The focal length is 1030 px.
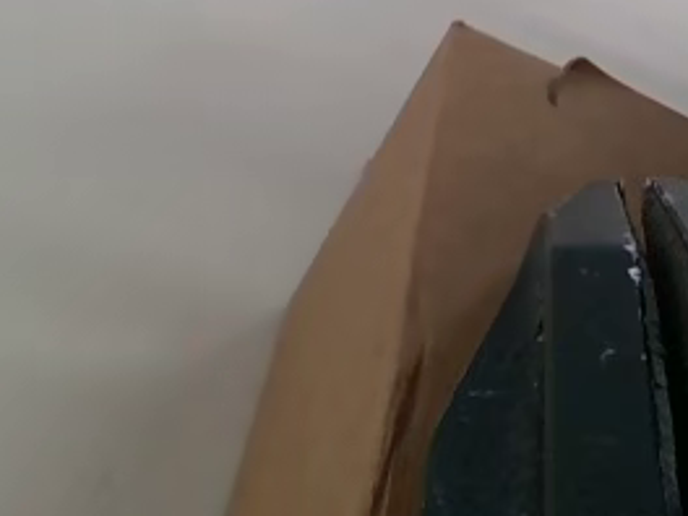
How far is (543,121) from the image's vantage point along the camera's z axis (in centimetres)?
11.5

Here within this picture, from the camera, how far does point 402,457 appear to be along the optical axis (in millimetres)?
82

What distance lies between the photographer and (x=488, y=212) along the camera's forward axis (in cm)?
10.4

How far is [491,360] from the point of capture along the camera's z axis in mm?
71

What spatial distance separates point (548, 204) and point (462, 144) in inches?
0.44

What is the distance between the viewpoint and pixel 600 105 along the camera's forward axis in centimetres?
12.1

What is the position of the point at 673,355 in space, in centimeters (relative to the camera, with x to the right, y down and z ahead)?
(2.2, 0.7, 6.8)

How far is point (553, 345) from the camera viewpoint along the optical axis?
0.067 meters

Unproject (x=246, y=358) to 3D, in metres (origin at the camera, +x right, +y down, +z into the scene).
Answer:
(-0.013, 0.014, 0.152)

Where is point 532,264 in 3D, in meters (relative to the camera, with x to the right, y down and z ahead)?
(0.015, 0.001, 0.080)

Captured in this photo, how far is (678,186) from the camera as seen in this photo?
0.087 m

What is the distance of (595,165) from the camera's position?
0.370ft

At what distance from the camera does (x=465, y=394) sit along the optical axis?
0.227 ft
